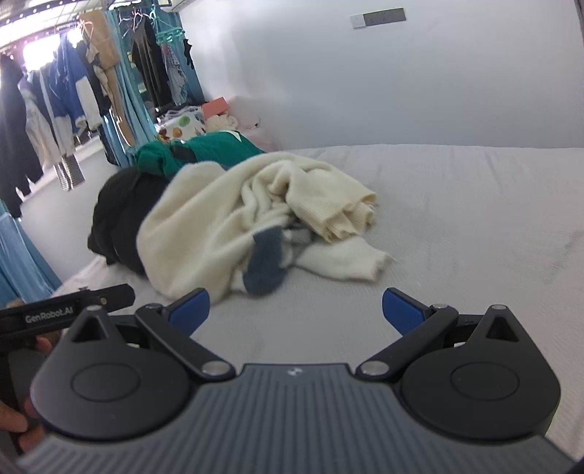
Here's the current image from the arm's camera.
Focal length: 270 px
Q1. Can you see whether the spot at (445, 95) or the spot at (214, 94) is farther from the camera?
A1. the spot at (214, 94)

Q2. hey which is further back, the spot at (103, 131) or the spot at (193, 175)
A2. the spot at (103, 131)

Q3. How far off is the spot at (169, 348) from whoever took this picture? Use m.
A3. about 0.06m

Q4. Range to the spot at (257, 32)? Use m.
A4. about 1.61m

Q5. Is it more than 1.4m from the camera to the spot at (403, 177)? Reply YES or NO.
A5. NO

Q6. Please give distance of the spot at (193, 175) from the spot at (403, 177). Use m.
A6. about 0.48m

